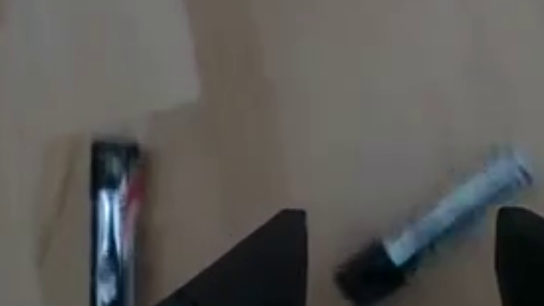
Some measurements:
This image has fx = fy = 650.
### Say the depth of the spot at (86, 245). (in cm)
I'd say 14.6 centimeters.

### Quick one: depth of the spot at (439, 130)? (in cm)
12.7 centimeters, roughly.

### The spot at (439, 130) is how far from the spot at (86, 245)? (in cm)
Somewhere around 8.0 centimeters.

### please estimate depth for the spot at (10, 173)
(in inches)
It's 6.1 inches away.

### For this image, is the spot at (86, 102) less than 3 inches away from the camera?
Nope.

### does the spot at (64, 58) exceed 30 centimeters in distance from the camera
Nope.

